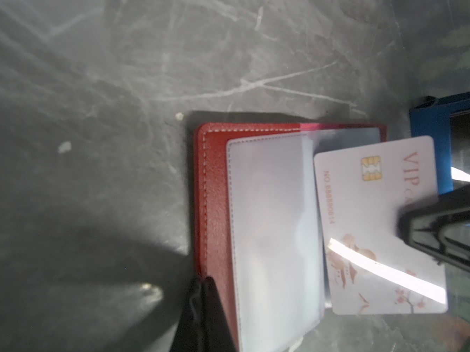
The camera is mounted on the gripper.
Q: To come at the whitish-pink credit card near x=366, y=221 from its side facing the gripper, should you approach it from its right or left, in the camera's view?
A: left
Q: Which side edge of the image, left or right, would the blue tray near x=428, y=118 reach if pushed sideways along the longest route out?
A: left
